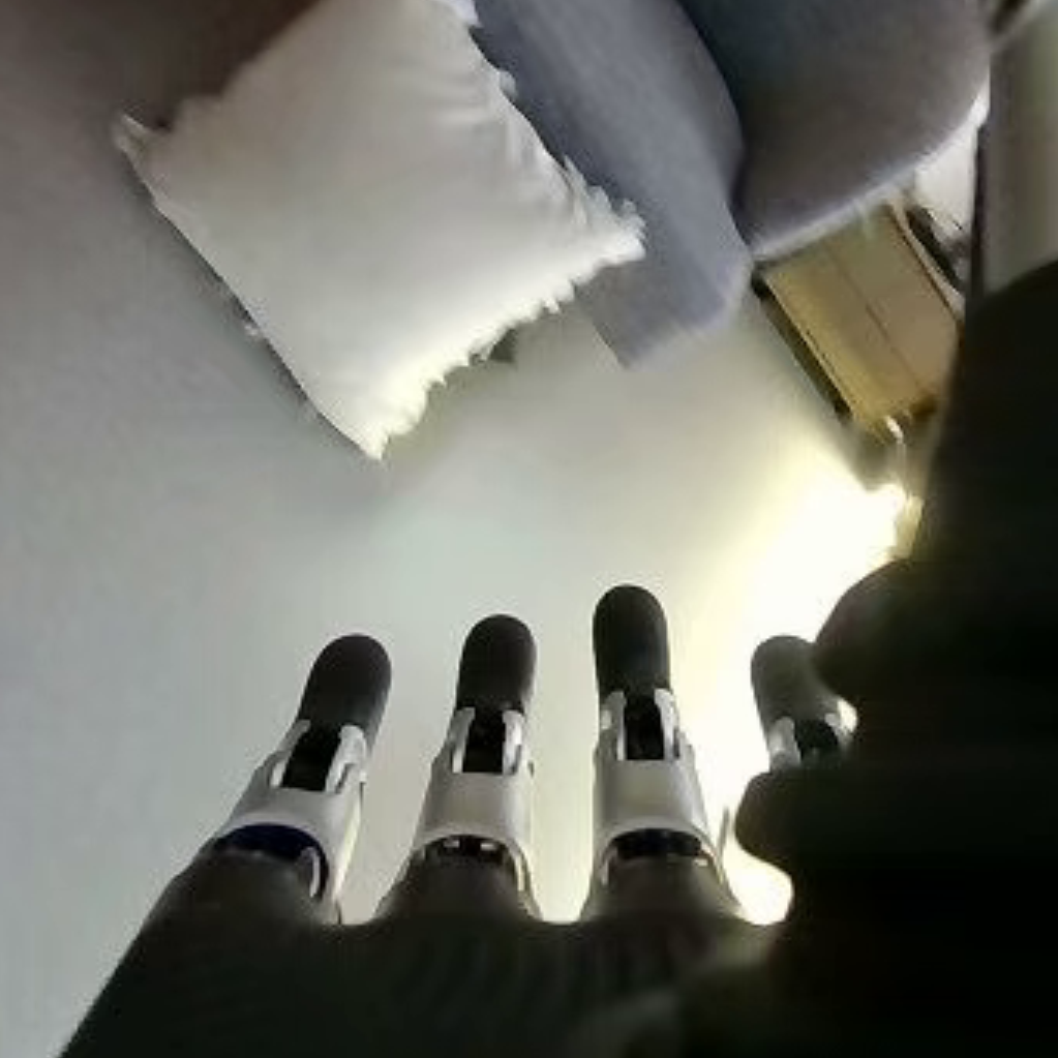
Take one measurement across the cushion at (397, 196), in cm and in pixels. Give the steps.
Physical size ~ 33.7 cm
Opposite edges: (280, 42), (502, 333)
Size in pixels = sqrt((502 - 280)**2 + (333 - 42)**2) = 366 px
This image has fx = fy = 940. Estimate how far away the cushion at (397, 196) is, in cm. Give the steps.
Distance = focal length * physical size / size in pixels = 940 * 33.7 / 366 = 86.6 cm
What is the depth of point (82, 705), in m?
0.69
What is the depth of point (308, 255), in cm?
88.2
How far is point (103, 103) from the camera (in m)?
0.93
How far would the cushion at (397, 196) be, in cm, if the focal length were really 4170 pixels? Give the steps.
Distance = focal length * physical size / size in pixels = 4170 * 33.7 / 366 = 384.0 cm
